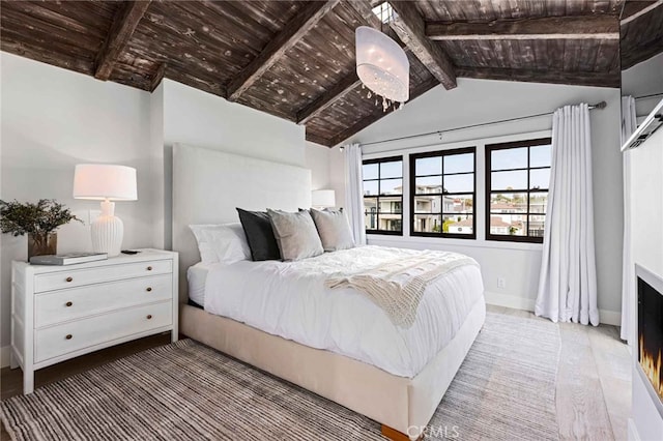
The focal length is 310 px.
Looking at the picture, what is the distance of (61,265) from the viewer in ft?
6.66

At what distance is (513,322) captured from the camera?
3.22m

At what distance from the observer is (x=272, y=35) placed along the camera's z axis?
2.93 meters

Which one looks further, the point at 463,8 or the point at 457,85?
the point at 457,85

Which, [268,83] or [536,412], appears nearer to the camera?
[536,412]

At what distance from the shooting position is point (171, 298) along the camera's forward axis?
2.62 meters

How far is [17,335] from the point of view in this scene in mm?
2127

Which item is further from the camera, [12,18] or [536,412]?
[12,18]

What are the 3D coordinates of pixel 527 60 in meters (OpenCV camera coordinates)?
(2.18, -1.78, 3.44)

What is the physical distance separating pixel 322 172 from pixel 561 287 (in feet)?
12.0

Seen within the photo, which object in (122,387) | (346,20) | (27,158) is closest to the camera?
(122,387)

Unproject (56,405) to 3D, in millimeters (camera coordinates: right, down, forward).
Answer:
(-1600, 1076, 1802)

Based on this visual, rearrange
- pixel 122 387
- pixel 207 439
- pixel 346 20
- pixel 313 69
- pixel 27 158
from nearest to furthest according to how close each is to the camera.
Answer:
pixel 207 439 → pixel 122 387 → pixel 27 158 → pixel 346 20 → pixel 313 69

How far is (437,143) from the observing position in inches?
169

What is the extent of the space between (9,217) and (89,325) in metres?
0.90

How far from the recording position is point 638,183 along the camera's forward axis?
4.91 ft

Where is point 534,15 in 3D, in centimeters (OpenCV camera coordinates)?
(177, -180, 271)

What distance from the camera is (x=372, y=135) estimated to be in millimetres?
4965

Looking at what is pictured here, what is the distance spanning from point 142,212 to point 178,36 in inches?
65.5

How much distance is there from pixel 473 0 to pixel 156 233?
360 centimetres

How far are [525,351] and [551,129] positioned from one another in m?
2.45

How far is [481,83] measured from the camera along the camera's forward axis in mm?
3955

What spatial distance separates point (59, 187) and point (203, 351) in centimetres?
181
